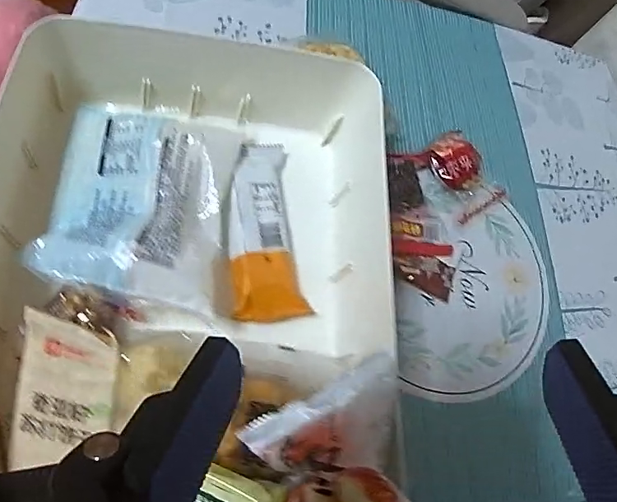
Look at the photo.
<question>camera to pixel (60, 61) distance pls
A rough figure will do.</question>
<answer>Depth: 31 centimeters.</answer>
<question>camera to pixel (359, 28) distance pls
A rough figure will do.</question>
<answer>Depth: 46 centimeters.</answer>
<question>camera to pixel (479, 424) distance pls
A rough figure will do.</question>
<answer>Depth: 36 centimeters.</answer>
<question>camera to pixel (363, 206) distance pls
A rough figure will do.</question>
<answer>Depth: 33 centimeters.</answer>
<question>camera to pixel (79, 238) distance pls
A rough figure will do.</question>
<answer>Depth: 29 centimeters.</answer>
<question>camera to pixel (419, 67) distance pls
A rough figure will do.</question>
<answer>Depth: 47 centimeters.</answer>
